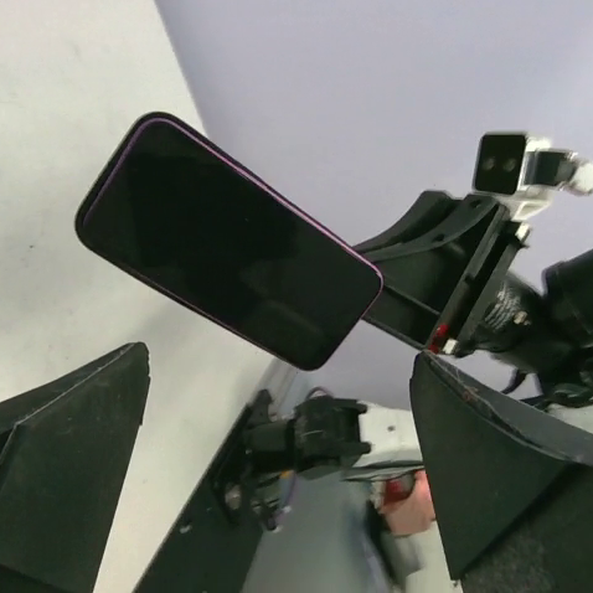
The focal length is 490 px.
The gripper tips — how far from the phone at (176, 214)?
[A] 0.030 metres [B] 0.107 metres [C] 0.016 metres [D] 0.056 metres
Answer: [B]
